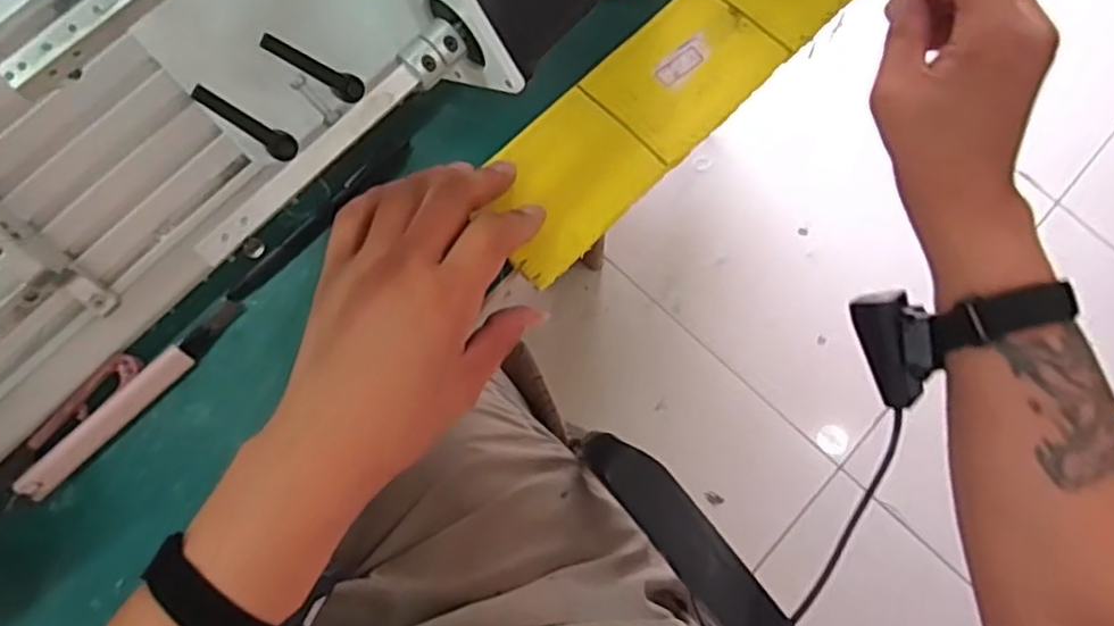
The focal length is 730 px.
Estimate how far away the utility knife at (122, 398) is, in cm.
39.0
